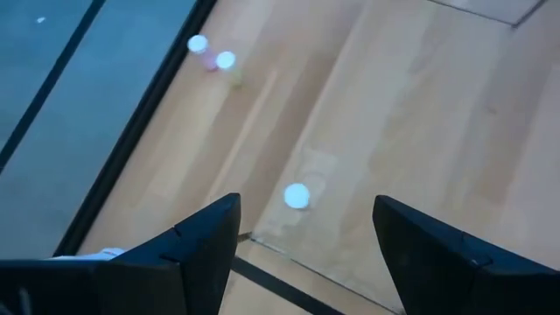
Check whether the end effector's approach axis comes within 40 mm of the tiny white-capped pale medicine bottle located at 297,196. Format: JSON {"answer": false}
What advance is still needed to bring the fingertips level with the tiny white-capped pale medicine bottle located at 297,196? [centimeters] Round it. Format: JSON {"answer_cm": 18}
